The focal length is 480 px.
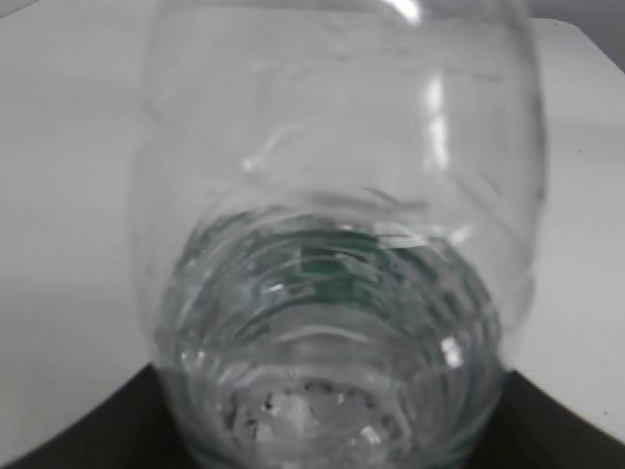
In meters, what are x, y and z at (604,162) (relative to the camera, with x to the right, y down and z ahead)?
(0.180, -0.034, 0.300)

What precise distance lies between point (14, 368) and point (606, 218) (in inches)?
10.96

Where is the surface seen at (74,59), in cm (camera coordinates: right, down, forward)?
(-18.5, -12.4, 37.8)

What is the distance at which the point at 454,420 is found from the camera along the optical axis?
0.104m

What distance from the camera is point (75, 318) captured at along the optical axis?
0.613 feet

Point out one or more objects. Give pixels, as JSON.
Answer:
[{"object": "bottle", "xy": [332, 224]}]

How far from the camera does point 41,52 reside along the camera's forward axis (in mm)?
385

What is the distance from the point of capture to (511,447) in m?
0.077

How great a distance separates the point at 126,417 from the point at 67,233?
6.66 inches

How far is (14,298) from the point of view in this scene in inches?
7.49

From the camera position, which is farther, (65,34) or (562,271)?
(65,34)

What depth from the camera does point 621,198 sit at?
27.0 centimetres

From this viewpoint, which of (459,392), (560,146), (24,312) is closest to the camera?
(459,392)

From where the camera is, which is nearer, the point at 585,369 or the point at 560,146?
the point at 585,369

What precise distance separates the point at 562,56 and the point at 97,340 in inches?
17.40

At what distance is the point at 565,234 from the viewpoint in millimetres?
248

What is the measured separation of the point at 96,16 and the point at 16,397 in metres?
0.402

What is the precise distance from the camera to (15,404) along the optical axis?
154 mm
